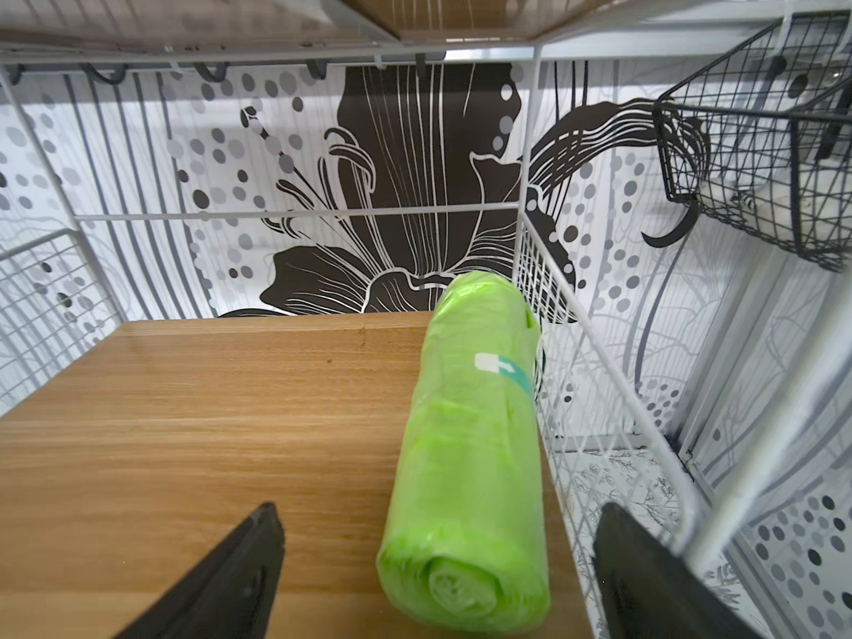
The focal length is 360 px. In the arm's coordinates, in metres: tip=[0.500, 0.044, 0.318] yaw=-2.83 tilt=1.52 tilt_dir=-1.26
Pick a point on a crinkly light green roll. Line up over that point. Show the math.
Crinkly light green roll: pixel (463, 457)
Spot straight below the gripper: (440, 522)
Gap right in the picture ≈ 0.006 m
Gap up in the picture ≈ 0.016 m
Picture right, in the arm's axes = (cos(yaw), sin(yaw)) = (cos(-2.83), sin(-2.83)) = (-0.952, -0.307)
Picture up, in the arm's axes = (-sin(yaw), cos(yaw)) = (0.307, -0.952)
Move = gap right × picture right + gap up × picture up = 0.006 × (-0.952, -0.307) + 0.016 × (0.307, -0.952) = (-0.001, -0.017) m
New position = tip + move = (0.500, 0.044) + (-0.001, -0.017) = (0.499, 0.027) m
Length of the move = √((-0.001)² + (-0.017)²) = 0.017 m
Lined up before the move (within 0.02 m)? 0.017 < 0.02, so yes
